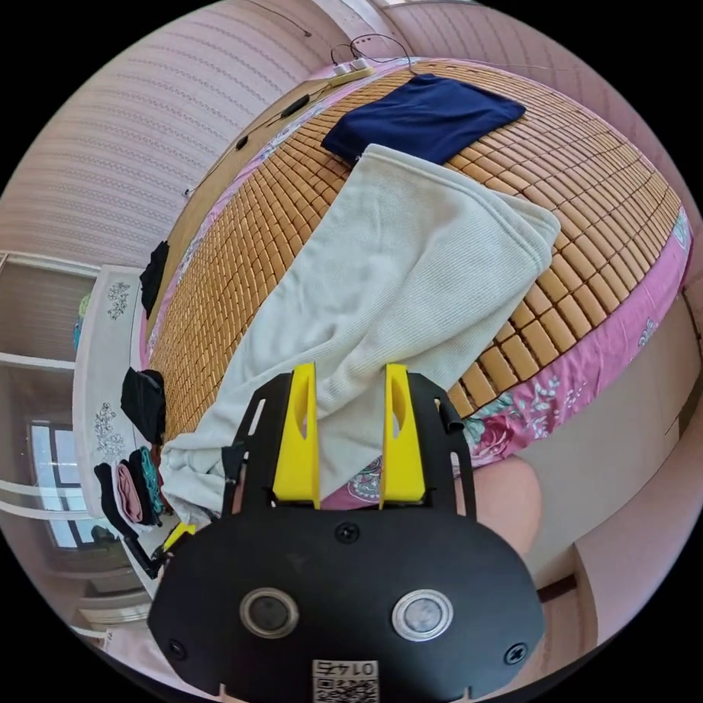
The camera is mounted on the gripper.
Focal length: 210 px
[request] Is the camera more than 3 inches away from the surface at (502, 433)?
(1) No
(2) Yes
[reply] (2)
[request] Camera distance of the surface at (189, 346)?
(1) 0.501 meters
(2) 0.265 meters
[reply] (1)
